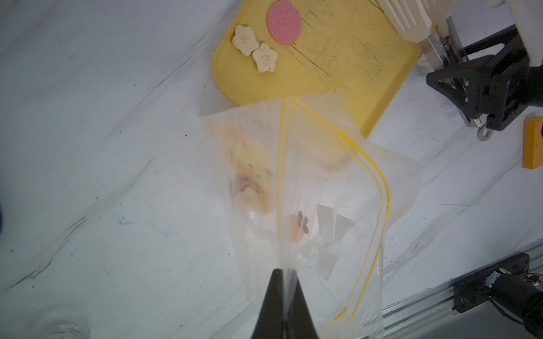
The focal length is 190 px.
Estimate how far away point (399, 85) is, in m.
0.279
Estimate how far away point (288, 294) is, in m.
0.076
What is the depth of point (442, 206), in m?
0.347
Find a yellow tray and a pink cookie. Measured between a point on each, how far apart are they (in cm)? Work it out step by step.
Yellow tray: at (349, 55), depth ≈ 25.5 cm
Pink cookie: at (283, 15), depth ≈ 22.6 cm
Gap across the image ≈ 9.3 cm
Depth gap = 25.5 − 22.6 = 2.9 cm
Straight-line distance = √(gap across the image² + depth gap²) = √(9.3² + 2.9²) = 9.7 cm
